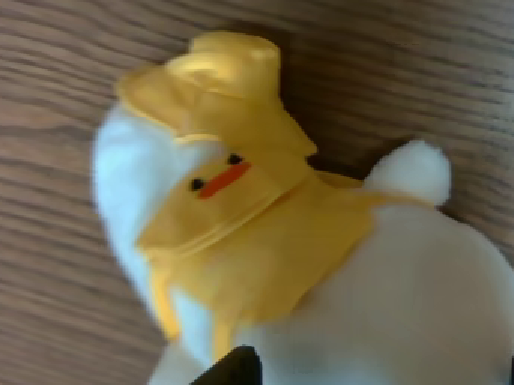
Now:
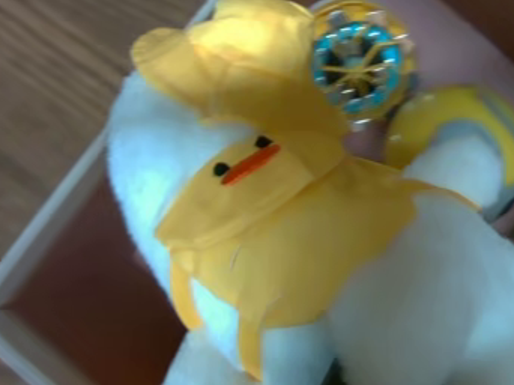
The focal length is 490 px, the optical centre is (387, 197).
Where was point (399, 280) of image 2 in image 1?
moved
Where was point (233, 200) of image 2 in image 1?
moved
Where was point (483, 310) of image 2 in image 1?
moved
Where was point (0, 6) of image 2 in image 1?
out of view
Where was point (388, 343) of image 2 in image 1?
moved
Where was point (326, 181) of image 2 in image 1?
moved
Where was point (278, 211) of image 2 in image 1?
moved
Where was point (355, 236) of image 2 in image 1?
moved
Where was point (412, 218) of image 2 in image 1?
moved
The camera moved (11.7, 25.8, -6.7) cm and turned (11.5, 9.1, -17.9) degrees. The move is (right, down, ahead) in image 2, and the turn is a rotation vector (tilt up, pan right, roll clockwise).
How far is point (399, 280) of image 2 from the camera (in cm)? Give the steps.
Same point in image 1: it moved, so can't triangulate
Estimated depth ~ 8.8 cm
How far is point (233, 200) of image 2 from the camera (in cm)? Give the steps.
Same point in image 1: it moved, so can't triangulate
Estimated depth ~ 9.9 cm
